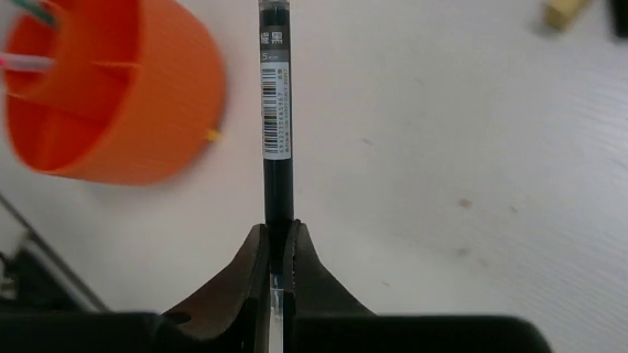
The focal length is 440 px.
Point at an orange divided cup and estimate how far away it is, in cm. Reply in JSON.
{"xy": [126, 107], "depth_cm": 24.6}
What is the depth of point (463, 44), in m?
0.26
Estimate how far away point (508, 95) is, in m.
0.24
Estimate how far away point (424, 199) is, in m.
0.25
